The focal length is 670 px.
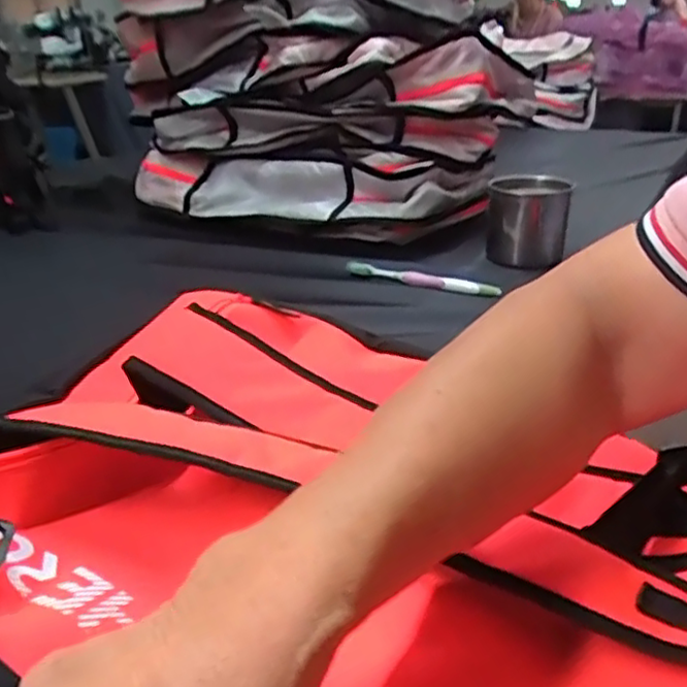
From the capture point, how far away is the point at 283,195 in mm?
969

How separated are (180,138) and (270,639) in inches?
37.30

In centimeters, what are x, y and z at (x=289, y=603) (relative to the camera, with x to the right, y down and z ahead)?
(-1.5, 7.1, 18.5)

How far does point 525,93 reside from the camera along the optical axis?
3.527ft

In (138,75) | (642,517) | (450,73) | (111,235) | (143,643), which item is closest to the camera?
(143,643)

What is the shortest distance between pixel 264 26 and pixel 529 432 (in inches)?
36.00

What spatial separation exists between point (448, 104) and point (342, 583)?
0.805 meters

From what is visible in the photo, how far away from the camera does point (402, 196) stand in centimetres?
85.9

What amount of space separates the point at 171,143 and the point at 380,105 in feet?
1.062

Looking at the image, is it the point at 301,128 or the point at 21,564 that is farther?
the point at 301,128

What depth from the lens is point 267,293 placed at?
0.794m

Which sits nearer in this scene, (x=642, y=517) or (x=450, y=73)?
(x=642, y=517)

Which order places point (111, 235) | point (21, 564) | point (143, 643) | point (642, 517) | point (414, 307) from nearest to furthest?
point (143, 643) → point (21, 564) → point (642, 517) → point (414, 307) → point (111, 235)

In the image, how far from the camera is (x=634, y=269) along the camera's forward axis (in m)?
0.290

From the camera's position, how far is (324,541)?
0.661 ft

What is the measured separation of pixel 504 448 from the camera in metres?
0.251

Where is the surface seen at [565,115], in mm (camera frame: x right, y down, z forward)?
(631, -649, 1912)

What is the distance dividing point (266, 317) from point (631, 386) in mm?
307

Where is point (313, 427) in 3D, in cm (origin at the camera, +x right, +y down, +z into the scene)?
(-2.0, 5.5, 43.9)

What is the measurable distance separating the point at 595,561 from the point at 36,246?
923mm

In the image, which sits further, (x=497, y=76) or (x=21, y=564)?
(x=497, y=76)

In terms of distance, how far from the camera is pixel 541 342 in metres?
0.279

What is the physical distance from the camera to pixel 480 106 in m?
0.912
